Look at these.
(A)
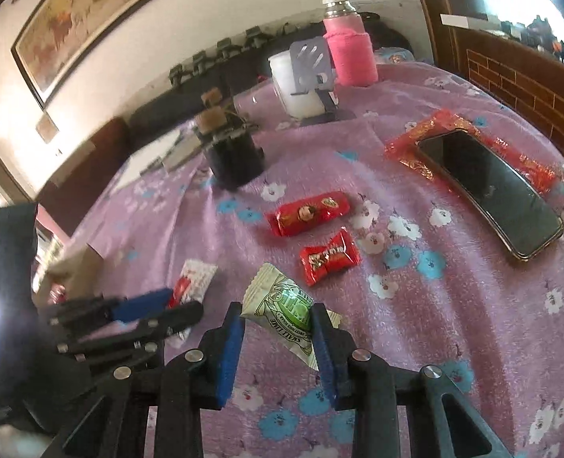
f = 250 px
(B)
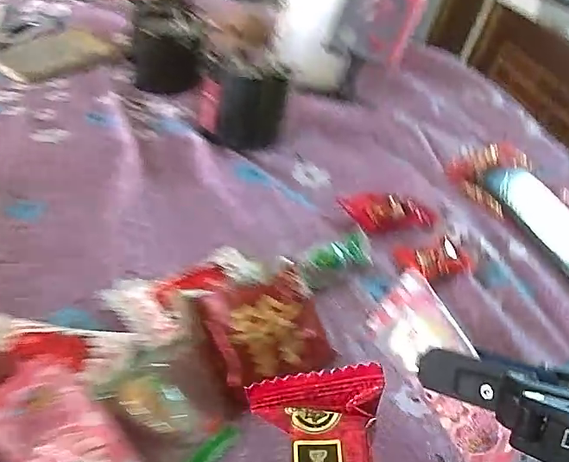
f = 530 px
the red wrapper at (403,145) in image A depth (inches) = 8.5
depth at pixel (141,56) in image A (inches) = 46.9
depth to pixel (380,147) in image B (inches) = 17.0
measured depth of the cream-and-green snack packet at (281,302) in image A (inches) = 4.4
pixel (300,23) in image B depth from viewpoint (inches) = 18.9
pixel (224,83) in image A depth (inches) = 47.7
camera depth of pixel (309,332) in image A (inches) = 4.3
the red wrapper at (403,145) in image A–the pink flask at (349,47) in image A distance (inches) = 9.8
